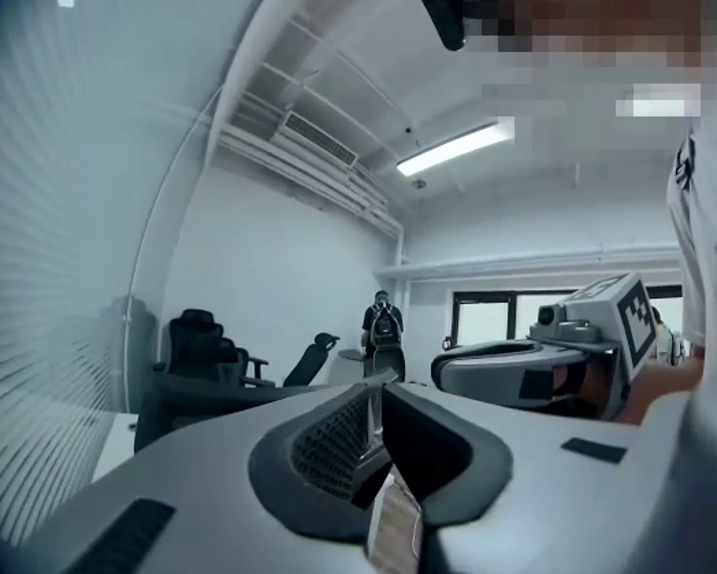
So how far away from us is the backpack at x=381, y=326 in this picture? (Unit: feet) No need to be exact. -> About 7 ft.
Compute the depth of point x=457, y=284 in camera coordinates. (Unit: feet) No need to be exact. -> Close to 9 ft.
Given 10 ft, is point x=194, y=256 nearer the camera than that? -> yes
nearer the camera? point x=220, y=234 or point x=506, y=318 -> point x=220, y=234
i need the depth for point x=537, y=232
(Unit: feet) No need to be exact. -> 7 ft from the camera.
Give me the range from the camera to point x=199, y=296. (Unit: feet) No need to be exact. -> 6 ft or so.
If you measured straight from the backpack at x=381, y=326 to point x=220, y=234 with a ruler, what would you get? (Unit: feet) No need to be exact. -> Around 6 ft.
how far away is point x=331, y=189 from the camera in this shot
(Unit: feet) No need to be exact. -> Depth: 8 ft.
